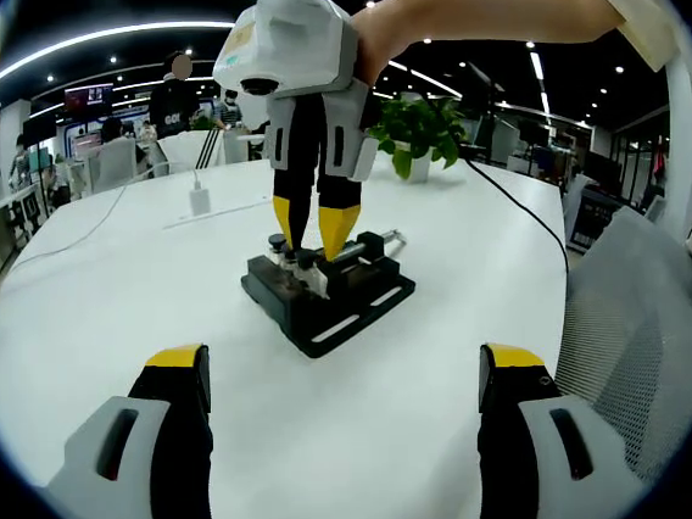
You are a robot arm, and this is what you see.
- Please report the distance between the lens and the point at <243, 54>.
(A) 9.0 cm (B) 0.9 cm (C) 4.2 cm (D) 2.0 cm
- (A) 9.0 cm
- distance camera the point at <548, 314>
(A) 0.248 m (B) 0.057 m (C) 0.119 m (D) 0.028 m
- (A) 0.248 m
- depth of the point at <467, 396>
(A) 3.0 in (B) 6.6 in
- (B) 6.6 in
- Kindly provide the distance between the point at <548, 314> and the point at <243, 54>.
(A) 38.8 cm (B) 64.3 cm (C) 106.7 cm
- (A) 38.8 cm
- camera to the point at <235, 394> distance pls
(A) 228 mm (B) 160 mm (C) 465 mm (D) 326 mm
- (B) 160 mm
